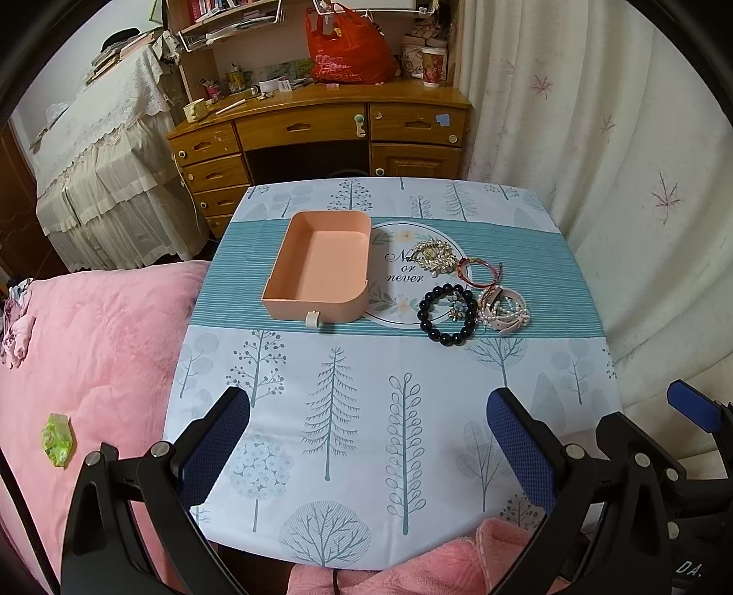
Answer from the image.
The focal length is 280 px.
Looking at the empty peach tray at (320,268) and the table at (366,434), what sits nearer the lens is the table.
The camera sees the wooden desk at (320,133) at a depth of 851 mm.
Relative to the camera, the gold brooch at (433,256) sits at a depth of 423 mm.
